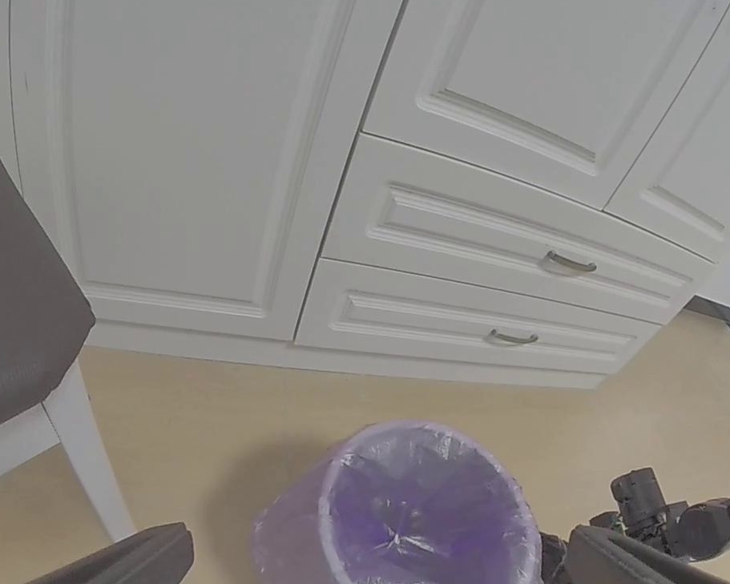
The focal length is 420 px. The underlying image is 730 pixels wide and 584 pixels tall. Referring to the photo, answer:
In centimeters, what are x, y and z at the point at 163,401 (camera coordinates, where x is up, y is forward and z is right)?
(-17.0, 60.9, -32.2)

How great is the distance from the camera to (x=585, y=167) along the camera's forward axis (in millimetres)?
534

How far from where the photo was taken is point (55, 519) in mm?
420

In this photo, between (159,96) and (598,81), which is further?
(598,81)

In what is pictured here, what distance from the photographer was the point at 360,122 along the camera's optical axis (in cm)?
46.6

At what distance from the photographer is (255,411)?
654mm

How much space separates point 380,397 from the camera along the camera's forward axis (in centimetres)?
75.9

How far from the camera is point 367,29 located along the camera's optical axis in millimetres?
392

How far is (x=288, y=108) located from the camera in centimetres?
43.8

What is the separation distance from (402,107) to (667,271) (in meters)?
0.617

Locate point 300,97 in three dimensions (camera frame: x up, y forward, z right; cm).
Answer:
(21.2, 43.1, -7.1)

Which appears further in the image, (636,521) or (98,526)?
(98,526)

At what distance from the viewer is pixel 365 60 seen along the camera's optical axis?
0.414 m

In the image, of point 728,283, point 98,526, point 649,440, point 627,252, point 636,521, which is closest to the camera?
point 636,521

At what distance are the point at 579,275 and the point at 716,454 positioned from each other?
91.5 centimetres

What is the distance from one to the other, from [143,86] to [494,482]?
57.6 cm

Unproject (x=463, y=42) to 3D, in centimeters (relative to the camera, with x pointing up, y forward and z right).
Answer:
(27.3, 41.2, 10.5)

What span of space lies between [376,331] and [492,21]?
0.481 meters

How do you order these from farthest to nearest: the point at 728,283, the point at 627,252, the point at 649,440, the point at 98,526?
1. the point at 728,283
2. the point at 649,440
3. the point at 627,252
4. the point at 98,526

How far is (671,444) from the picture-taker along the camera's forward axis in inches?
36.39

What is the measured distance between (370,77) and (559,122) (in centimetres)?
24.9

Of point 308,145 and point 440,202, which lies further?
point 440,202

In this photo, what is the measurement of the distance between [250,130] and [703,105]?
24.88 inches
